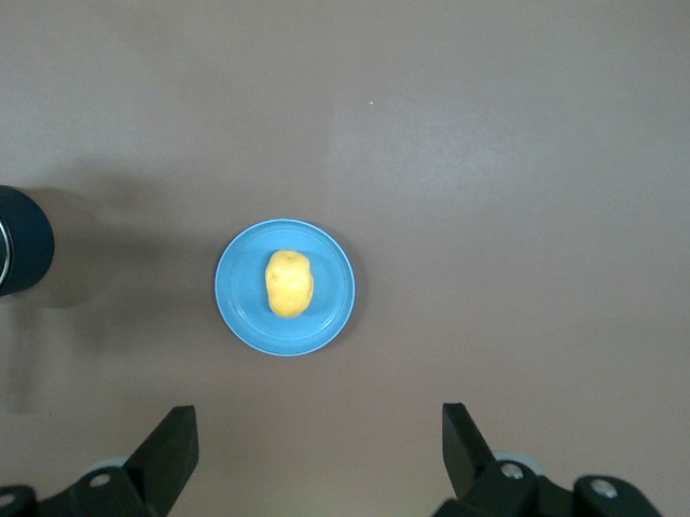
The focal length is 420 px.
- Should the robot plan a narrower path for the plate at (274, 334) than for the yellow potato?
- No.
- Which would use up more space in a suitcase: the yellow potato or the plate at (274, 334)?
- The plate.
